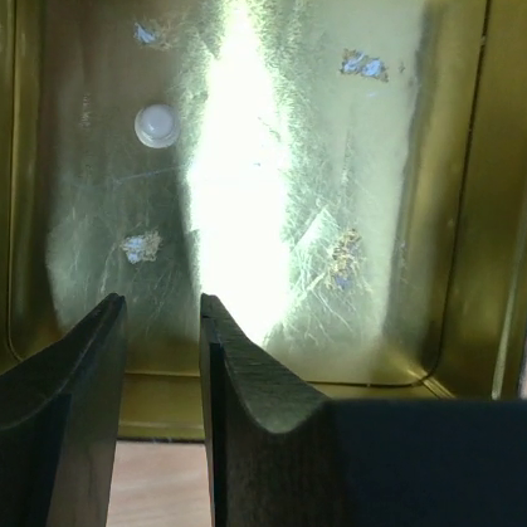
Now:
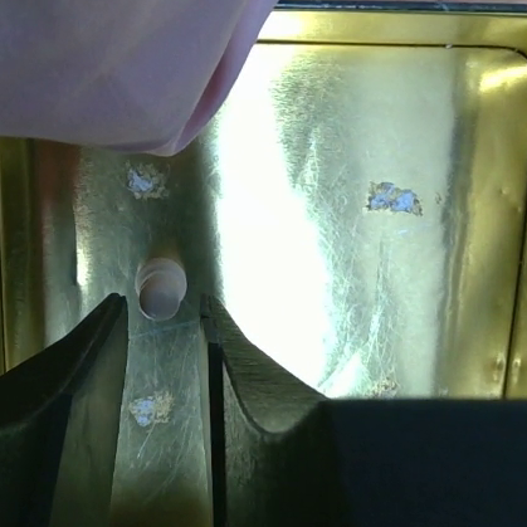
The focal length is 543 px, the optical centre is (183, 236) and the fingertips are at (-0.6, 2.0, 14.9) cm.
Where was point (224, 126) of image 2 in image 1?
out of view
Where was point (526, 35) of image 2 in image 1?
out of view
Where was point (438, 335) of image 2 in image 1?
[400, 192]
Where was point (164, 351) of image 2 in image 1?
[156, 192]
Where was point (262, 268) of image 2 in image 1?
[246, 121]
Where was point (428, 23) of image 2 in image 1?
out of view
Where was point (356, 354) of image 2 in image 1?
[326, 205]
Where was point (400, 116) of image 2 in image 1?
out of view
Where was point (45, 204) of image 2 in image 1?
[56, 46]
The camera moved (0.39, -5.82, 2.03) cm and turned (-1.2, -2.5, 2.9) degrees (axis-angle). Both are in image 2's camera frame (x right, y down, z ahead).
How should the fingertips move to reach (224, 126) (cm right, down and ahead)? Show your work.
In image 1: out of view, so can't triangulate
Estimated depth: about 16.7 cm
Right of the camera = (x - centre x) * depth / focal length = (224 - 183) * 16.7 / 543 = 1.3 cm
Down from the camera = (y - centre y) * depth / focal length = (126 - 236) * 16.7 / 543 = -3.4 cm
Offset = (right, down, depth) - fingertips = (1.3, -3.4, 16.7) - (-0.6, 2.0, 14.9) = (1.9, -5.4, 1.8) cm
Would the fingertips close on that exact spot? no
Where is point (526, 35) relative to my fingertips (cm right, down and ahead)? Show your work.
In image 1: out of view, so can't triangulate
Estimated depth: about 14.9 cm
Right of the camera = (x - centre x) * depth / focal length = (526 - 183) * 14.9 / 543 = 9.4 cm
Down from the camera = (y - centre y) * depth / focal length = (35 - 236) * 14.9 / 543 = -5.5 cm
Offset = (right, down, depth) - fingertips = (9.4, -5.5, 14.9) - (-0.6, 2.0, 14.9) = (10.0, -7.5, 0.0) cm
Would the fingertips close on that exact spot? no
